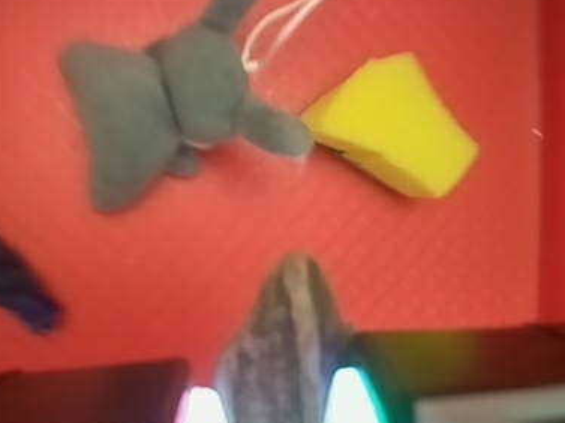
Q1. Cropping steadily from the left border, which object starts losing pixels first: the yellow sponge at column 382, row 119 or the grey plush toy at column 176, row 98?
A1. the grey plush toy

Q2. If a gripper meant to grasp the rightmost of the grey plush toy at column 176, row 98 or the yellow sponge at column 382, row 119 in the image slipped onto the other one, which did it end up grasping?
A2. the grey plush toy

